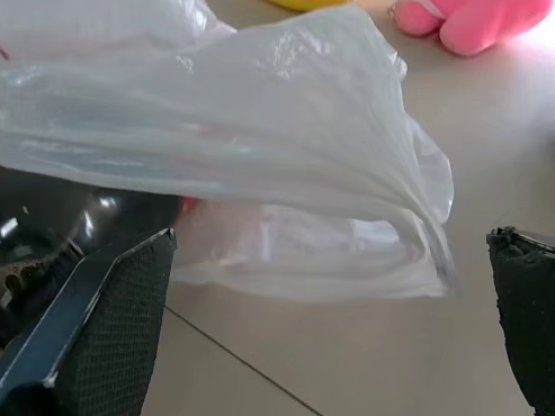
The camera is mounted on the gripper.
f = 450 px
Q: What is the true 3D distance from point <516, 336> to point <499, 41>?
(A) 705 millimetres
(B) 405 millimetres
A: (B)
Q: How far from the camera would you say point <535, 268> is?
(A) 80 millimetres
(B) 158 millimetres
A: (A)
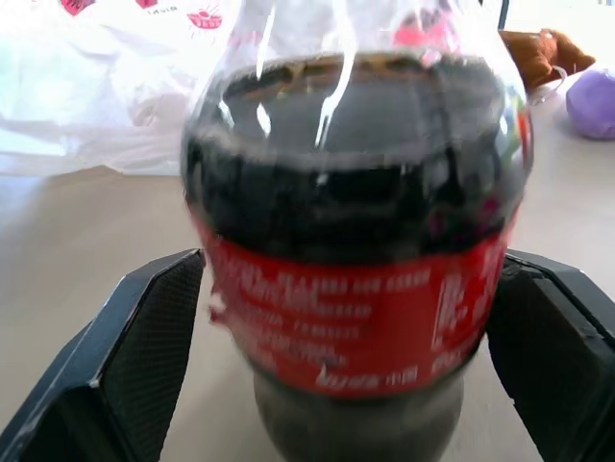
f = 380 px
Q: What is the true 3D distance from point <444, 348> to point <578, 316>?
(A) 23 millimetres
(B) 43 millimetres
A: (A)
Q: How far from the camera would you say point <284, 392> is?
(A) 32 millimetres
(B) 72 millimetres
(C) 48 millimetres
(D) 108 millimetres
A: (B)
